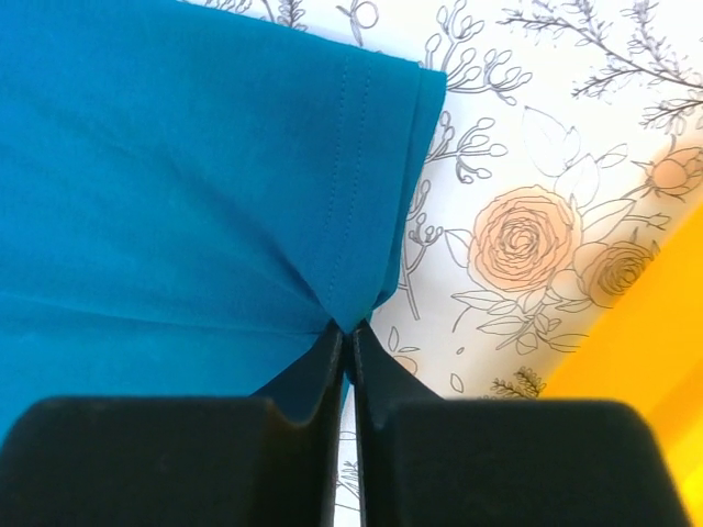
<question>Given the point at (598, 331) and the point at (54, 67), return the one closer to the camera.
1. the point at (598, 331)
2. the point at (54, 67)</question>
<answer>2.</answer>
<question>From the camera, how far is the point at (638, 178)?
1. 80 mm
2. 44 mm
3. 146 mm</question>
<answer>3.</answer>
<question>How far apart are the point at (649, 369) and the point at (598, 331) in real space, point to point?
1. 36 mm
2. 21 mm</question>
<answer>1.</answer>
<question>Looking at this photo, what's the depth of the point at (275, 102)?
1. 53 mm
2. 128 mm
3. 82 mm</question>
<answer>2.</answer>
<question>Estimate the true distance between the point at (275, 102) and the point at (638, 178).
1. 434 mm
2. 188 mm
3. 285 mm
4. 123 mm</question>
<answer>4.</answer>
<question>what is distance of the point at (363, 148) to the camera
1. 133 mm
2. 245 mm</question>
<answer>1.</answer>
